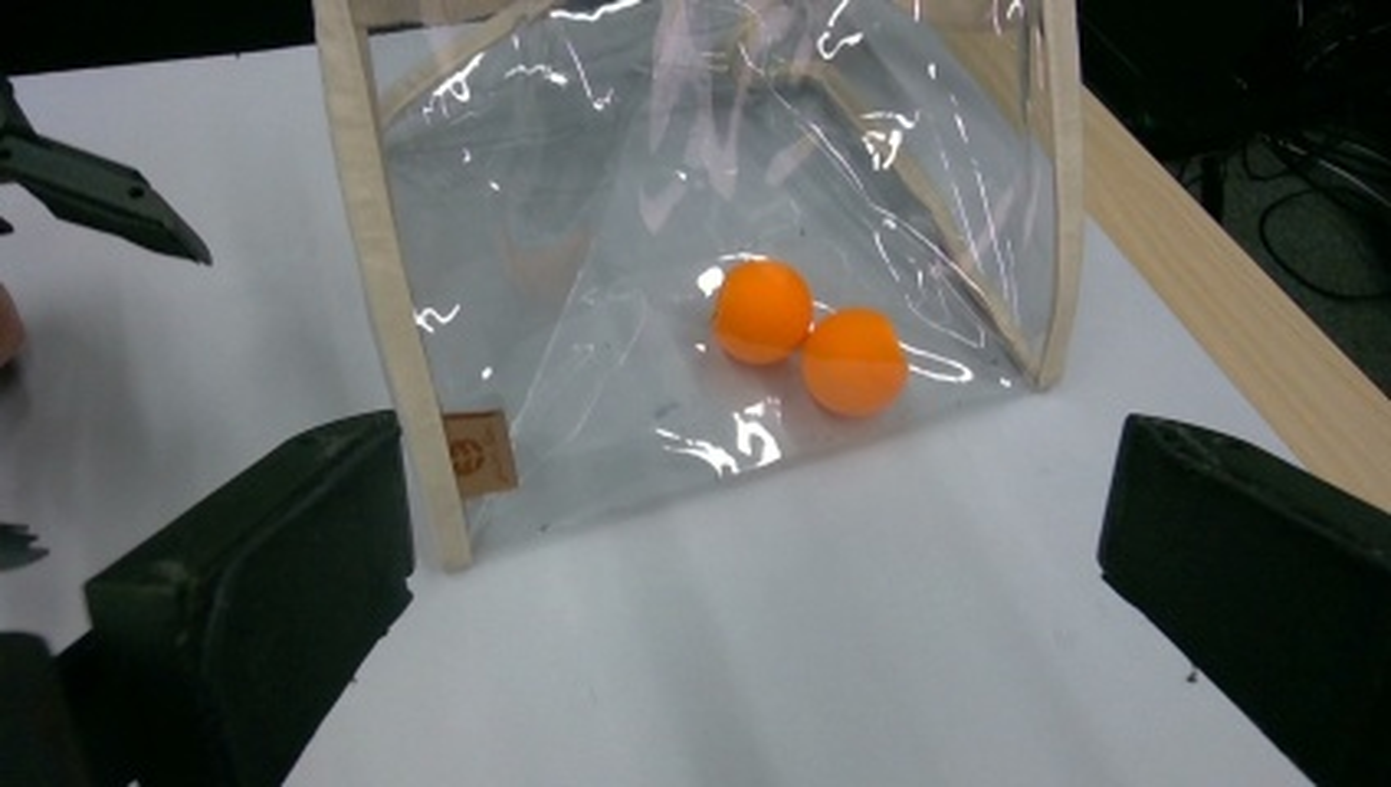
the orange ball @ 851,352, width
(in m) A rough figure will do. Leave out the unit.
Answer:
0.04
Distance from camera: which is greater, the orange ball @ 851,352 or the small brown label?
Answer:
orange ball
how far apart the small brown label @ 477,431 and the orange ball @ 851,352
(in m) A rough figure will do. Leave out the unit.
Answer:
0.13
